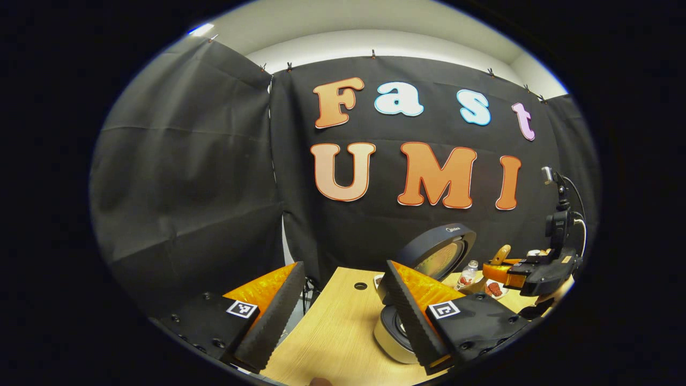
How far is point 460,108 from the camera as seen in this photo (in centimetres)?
58.0

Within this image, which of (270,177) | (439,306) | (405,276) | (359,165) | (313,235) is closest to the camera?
(439,306)

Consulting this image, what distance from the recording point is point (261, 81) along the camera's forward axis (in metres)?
0.738

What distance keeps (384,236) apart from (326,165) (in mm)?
487

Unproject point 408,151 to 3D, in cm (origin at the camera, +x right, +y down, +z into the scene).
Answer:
(28.4, -21.5, 68.4)

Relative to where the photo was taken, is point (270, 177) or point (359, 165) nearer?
point (359, 165)

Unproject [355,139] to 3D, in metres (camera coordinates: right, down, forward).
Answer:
(0.057, -0.295, 0.753)

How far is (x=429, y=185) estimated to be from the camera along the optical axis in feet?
2.234

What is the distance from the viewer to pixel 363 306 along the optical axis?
50.4 centimetres

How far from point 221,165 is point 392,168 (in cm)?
71.8

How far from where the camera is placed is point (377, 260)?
2.752 feet

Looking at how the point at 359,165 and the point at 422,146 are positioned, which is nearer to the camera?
the point at 422,146

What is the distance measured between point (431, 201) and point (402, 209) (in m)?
0.142

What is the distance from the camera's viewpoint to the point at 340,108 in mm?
751

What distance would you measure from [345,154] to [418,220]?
49.2 cm

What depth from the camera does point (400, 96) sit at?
660mm

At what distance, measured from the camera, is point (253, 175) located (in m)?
0.729

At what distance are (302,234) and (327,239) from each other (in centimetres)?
15.3

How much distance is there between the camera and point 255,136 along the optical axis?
0.754 m

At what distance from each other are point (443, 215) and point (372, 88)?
0.775 m

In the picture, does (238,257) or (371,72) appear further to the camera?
(371,72)

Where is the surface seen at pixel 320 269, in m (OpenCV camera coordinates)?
(-0.156, 0.570, 1.050)

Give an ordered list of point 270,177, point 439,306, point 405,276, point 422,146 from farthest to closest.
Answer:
1. point 270,177
2. point 422,146
3. point 405,276
4. point 439,306
